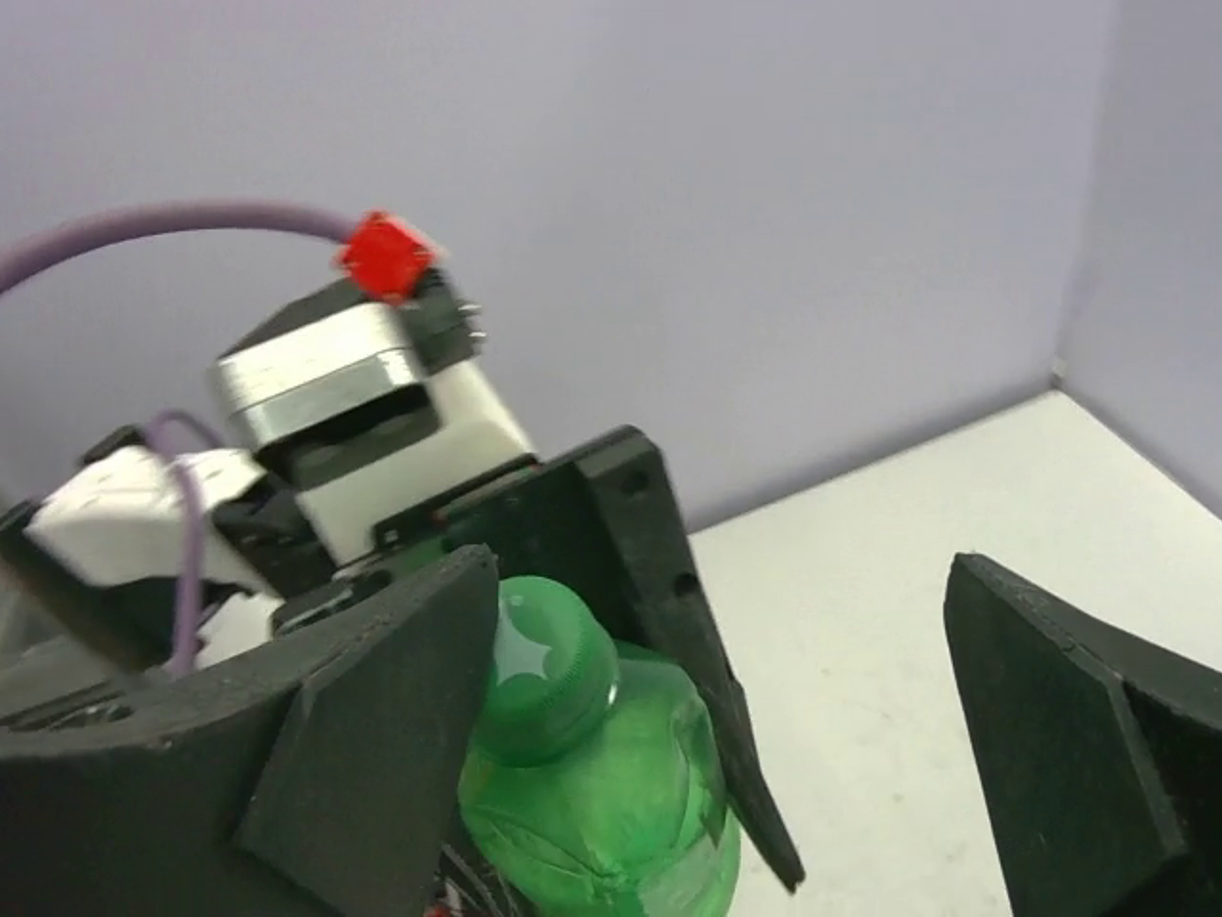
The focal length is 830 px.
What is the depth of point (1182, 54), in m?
0.716
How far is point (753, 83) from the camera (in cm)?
66.8
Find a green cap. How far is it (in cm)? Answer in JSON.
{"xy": [552, 679], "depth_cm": 14.8}
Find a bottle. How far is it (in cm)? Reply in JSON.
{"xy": [596, 816], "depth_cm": 16.6}
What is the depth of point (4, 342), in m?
0.573
